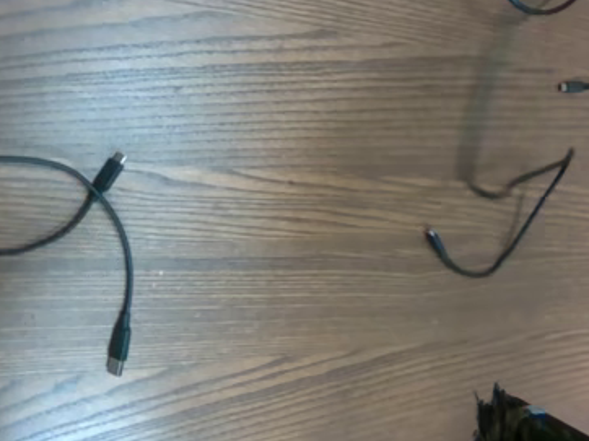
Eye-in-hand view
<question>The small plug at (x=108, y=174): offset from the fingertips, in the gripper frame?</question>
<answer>left: 3.7 inches, then down: 2.5 inches, then forward: 11.7 inches</answer>
